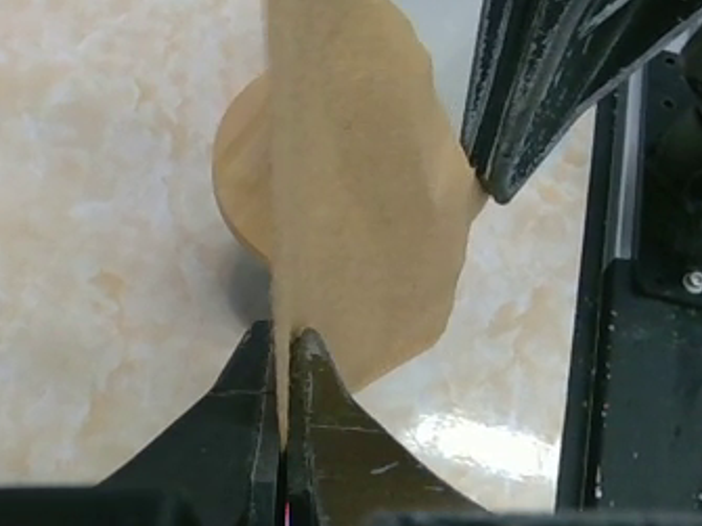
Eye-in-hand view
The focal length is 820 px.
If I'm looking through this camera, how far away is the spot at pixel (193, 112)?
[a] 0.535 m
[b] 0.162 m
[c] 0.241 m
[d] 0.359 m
[a] 0.535 m
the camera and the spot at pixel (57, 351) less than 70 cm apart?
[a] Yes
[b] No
[a] Yes
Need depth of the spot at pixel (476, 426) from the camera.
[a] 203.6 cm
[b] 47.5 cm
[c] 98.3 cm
[b] 47.5 cm
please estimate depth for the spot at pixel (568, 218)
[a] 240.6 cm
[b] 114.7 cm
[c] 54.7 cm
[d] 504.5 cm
[c] 54.7 cm
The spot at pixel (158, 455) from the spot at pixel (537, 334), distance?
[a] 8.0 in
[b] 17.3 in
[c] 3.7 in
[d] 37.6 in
[b] 17.3 in
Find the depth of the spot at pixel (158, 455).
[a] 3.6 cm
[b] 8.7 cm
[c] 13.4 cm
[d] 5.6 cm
[b] 8.7 cm
